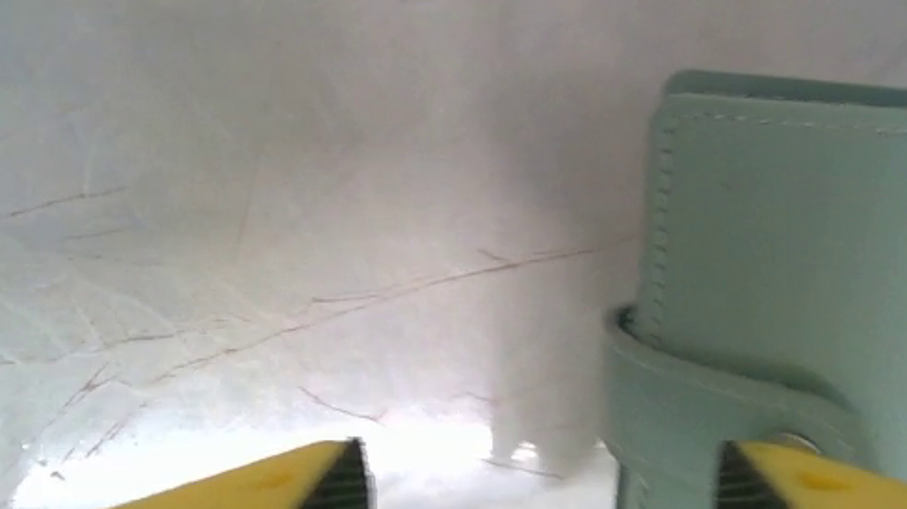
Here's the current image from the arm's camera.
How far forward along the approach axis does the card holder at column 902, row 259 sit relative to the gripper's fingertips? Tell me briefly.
Approx. 1.6cm.
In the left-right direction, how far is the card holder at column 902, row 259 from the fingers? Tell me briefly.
Looks like 4.8cm right.
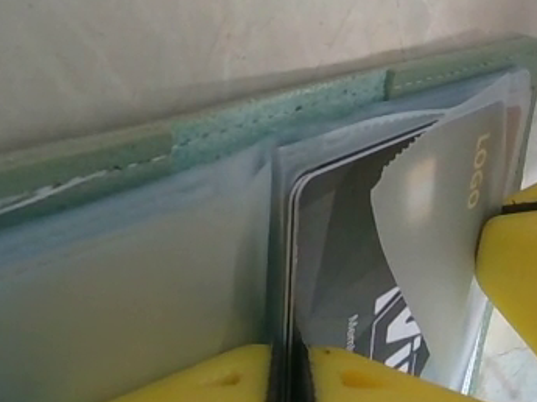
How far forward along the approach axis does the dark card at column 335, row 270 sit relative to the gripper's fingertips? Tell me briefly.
Approx. 1.1cm.
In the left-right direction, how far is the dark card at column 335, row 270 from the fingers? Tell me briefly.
Looks like 0.7cm right.
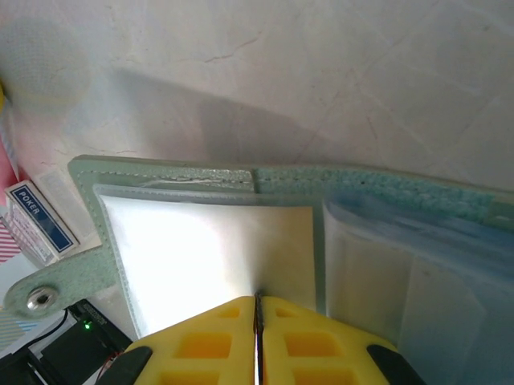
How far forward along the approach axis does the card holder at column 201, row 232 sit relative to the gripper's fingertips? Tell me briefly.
Approx. 0.5cm.
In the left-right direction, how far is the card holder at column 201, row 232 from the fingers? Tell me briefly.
Looks like 1.6cm left.
